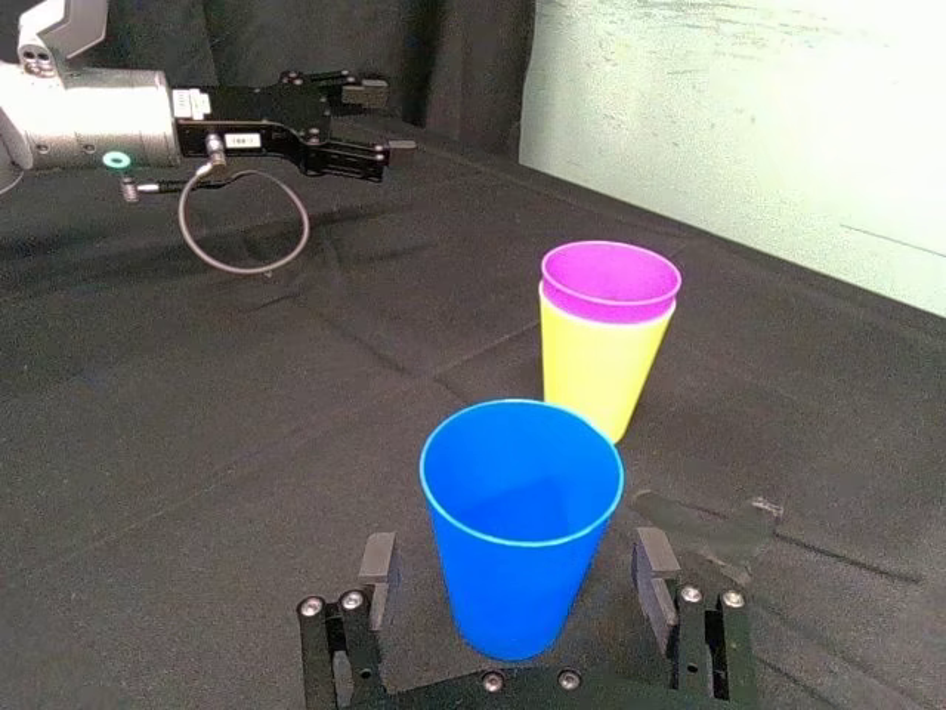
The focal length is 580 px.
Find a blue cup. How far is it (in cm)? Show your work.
Position in the image: (521, 477)
Endpoints: (455, 621), (552, 405)
Size in the image = sqrt((552 - 455)^2 + (621 - 405)^2) = 237 px
True size ≈ 8.6 cm
Depth = focal length * true size / size in the image = 580 * 8.6 / 237 = 21.0 cm
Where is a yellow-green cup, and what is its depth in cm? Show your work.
Position in the image: (602, 373)
Endpoints: (541, 310), (654, 355)
Size in the image = sqrt((654 - 541)^2 + (355 - 310)^2) = 122 px
True size ≈ 5.7 cm
Depth = focal length * true size / size in the image = 580 * 5.7 / 122 = 27.1 cm
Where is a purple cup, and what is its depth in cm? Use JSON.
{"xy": [606, 281], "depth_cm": 30.1}
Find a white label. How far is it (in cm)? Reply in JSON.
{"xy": [238, 141], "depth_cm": 37.0}
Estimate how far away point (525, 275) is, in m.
0.465
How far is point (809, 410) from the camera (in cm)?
33.7
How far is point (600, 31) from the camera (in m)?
0.851
